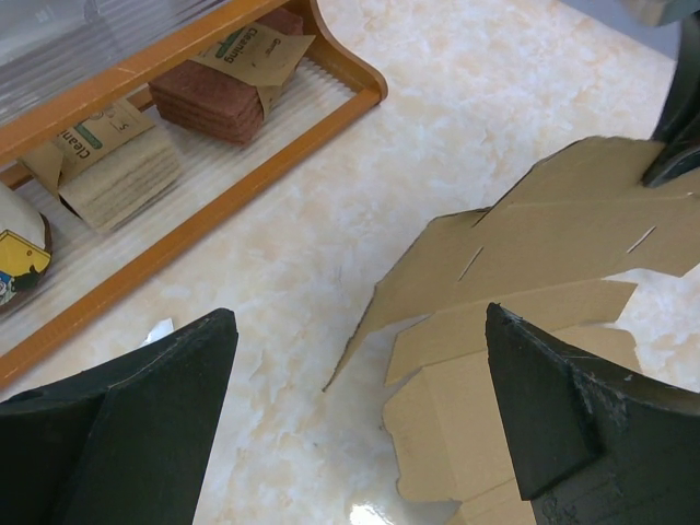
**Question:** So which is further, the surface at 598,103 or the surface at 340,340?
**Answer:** the surface at 598,103

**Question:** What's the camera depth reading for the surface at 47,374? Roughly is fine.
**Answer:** about 35 cm

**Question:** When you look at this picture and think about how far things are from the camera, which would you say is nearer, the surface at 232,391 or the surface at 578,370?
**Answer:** the surface at 578,370

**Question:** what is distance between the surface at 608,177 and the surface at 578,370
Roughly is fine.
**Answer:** about 16 cm

